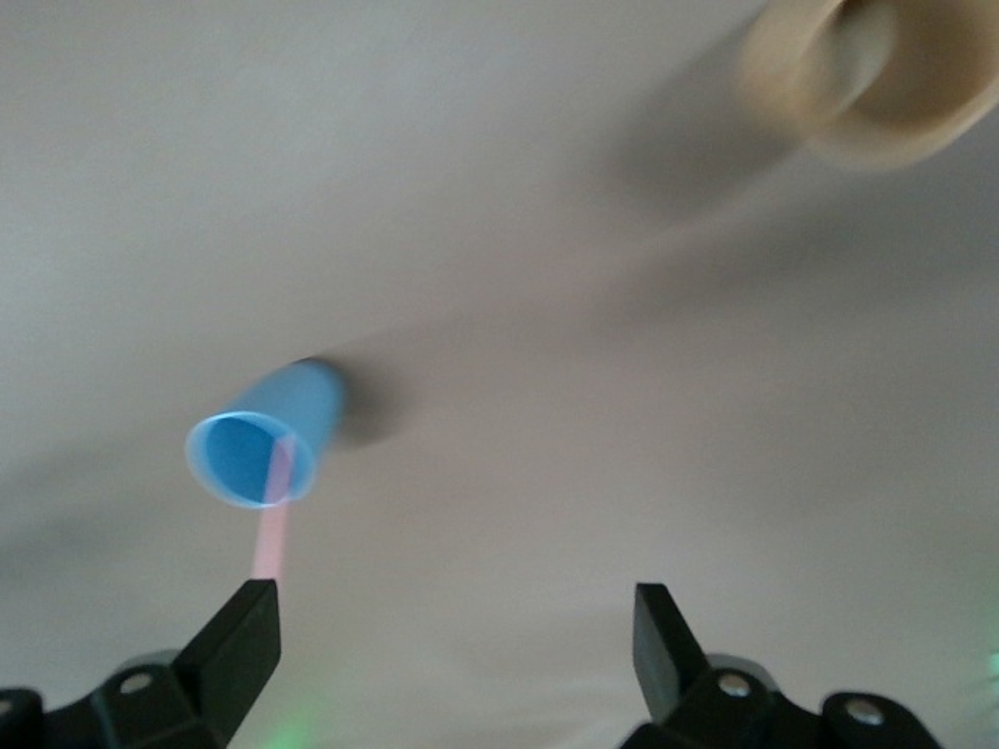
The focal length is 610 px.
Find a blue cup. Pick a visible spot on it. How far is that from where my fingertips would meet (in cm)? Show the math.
Where the fingertips would meet: at (463, 596), depth ≈ 16.4 cm
Blue cup: at (289, 412), depth ≈ 41.7 cm
Forward = object depth - fingertip depth = 41.7 - 16.4 = 25.3 cm
Right of the fingertips ≈ -13.7 cm
Down from the fingertips ≈ -3.5 cm
Straight-line distance = √(forward² + right² + down²) = √(25.3² + (-13.7)² + (-3.5)²) = 29.0 cm
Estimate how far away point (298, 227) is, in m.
0.439
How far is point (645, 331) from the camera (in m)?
0.445
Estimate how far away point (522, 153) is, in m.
0.399
